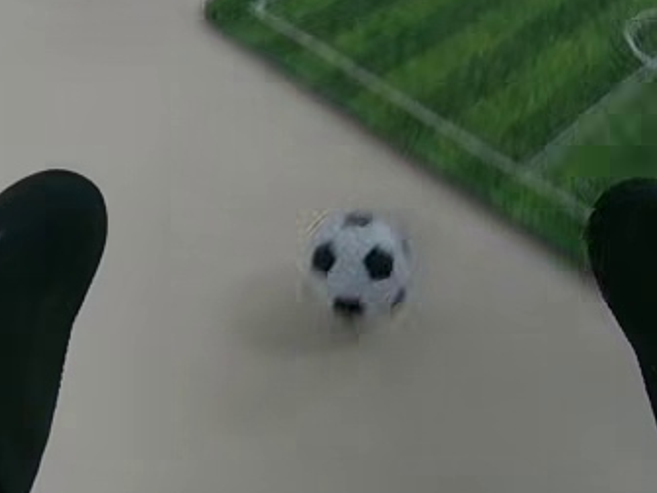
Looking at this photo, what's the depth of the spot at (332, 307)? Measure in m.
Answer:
Relative to the camera, the spot at (332, 307) sits at a depth of 0.166 m.
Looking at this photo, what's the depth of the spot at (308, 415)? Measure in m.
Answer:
Relative to the camera, the spot at (308, 415) sits at a depth of 0.150 m.
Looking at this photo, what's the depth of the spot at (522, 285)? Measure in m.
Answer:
Relative to the camera, the spot at (522, 285) sits at a depth of 0.174 m.
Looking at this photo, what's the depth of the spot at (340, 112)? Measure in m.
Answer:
Relative to the camera, the spot at (340, 112) sits at a depth of 0.216 m.
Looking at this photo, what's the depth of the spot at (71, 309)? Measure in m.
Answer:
Relative to the camera, the spot at (71, 309) sits at a depth of 0.093 m.
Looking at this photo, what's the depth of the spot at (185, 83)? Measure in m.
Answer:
Relative to the camera, the spot at (185, 83) sits at a depth of 0.225 m.
